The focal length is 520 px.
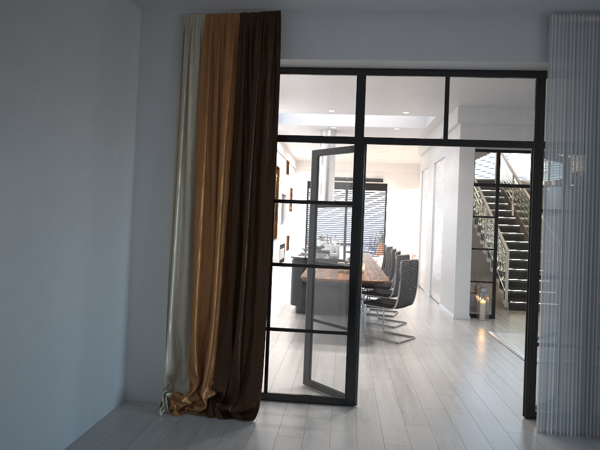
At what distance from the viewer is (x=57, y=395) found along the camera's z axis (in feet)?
10.2

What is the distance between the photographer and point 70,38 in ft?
10.2

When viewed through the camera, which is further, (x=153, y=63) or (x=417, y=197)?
(x=417, y=197)

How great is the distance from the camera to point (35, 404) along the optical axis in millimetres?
2881

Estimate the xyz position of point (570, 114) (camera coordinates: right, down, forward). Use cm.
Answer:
(197, -71, 379)

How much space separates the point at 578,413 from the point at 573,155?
6.09ft

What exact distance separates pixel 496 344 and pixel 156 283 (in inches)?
175

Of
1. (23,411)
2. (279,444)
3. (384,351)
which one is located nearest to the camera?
(23,411)

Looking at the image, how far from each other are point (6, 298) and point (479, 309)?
707cm

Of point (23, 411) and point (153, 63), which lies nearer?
point (23, 411)

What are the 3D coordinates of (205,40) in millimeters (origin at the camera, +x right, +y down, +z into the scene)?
(-728, -1322, 4023)

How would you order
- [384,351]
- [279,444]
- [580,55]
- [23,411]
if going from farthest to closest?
[384,351] → [580,55] → [279,444] → [23,411]

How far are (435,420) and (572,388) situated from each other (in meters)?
1.00

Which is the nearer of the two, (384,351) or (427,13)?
(427,13)

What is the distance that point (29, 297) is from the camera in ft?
9.16

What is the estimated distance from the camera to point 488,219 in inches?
328

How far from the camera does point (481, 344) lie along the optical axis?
21.2 ft

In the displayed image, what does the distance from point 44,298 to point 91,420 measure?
1129 mm

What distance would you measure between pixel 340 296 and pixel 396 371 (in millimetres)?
1496

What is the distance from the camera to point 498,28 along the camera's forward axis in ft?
12.7

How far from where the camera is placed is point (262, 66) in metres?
3.94

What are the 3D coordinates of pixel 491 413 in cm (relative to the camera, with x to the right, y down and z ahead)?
(151, 159, 409)

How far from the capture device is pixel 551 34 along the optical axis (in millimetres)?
3804
